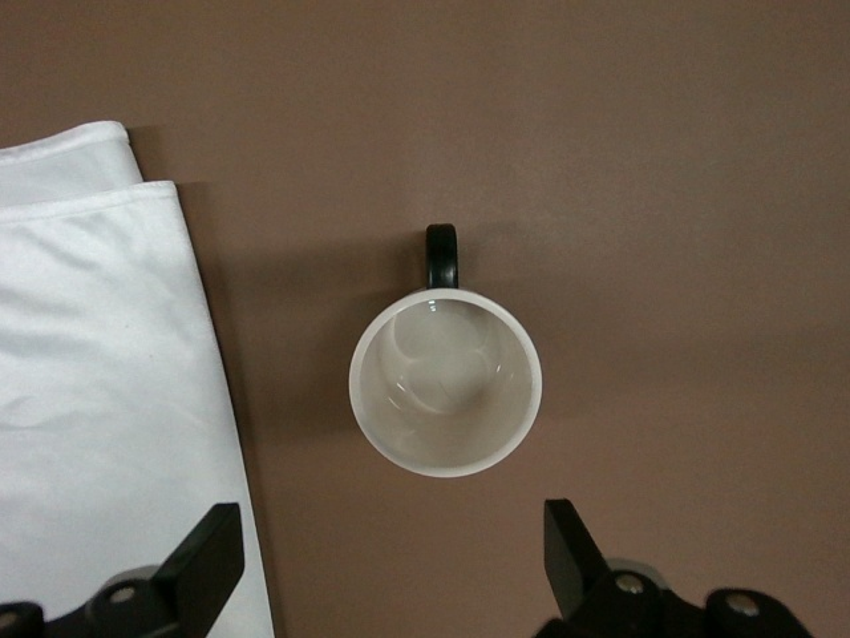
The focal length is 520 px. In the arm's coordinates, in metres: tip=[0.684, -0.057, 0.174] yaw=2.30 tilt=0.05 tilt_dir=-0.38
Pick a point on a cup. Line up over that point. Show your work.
Cup: pixel (444, 375)
Spot straight below the gripper: (419, 375)
Error right in the picture ≈ 0.016 m
Error up in the picture ≈ -0.001 m
Picture right, in the arm's axes = (cos(yaw), sin(yaw)) = (cos(2.30), sin(2.30)) = (-0.666, 0.746)
Picture up, in the arm's axes = (-sin(yaw), cos(yaw)) = (-0.746, -0.666)
Move = error right × picture right + error up × picture up = 0.016 × (-0.666, 0.746) + (-0.001) × (-0.746, -0.666) = (-0.010, 0.013) m
New position = tip + move = (0.684, -0.057) + (-0.010, 0.013) = (0.674, -0.044) m
Length of the move = √((-0.010)² + 0.013²) = 0.016 m
Lined up already (within 0.02 m)? 0.016 < 0.02, so yes
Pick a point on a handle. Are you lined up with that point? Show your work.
Handle: pixel (441, 238)
Spot straight below the gripper: (419, 375)
Error right in the picture ≈ 0.016 m
Error up in the picture ≈ 0.087 m
Picture right, in the arm's axes = (cos(yaw), sin(yaw)) = (cos(2.30), sin(2.30)) = (-0.666, 0.746)
Picture up, in the arm's axes = (-sin(yaw), cos(yaw)) = (-0.746, -0.666)
Move = error right × picture right + error up × picture up = 0.016 × (-0.666, 0.746) + 0.087 × (-0.746, -0.666) = (-0.076, -0.046) m
New position = tip + move = (0.684, -0.057) + (-0.076, -0.046) = (0.608, -0.103) m
Length of the move = √((-0.076)² + (-0.046)²) = 0.089 m
Lined up (within 0.02 m)? 0.089 ≥ 0.02, so no
